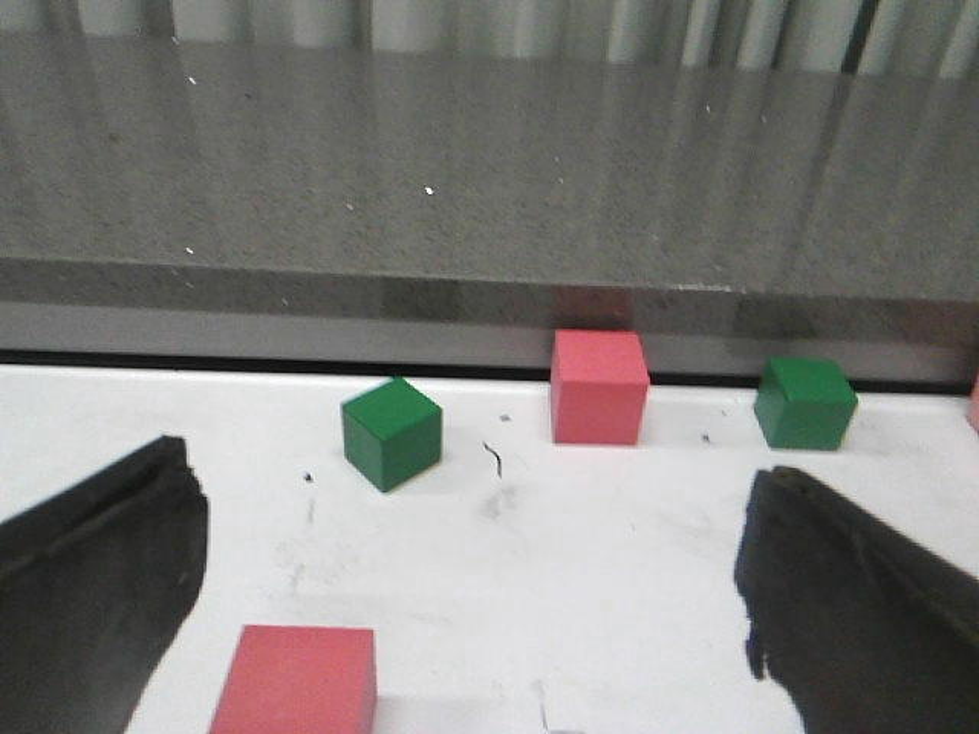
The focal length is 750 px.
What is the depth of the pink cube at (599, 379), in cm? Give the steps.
Real size ≈ 7.8 cm
Opposite edges: (598, 442), (601, 332)
Apparent size = √((601 - 598)² + (442 - 332)²) = 110 px
Distance = focal length · real size / apparent size = 750 · 7.8 / 110 = 53.2 cm
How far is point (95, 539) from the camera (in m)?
0.078
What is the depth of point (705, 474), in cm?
51.1
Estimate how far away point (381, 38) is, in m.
1.069
